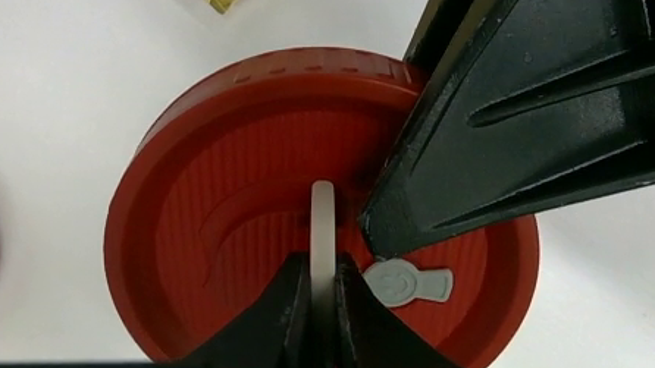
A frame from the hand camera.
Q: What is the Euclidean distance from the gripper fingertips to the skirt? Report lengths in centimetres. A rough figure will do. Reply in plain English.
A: I don't see the skirt anywhere in the frame.
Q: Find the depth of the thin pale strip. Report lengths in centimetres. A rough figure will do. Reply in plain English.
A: The camera sees the thin pale strip at a depth of 13 centimetres.
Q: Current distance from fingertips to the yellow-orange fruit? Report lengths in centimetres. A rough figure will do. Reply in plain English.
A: This image doesn't seem to have a yellow-orange fruit in it.
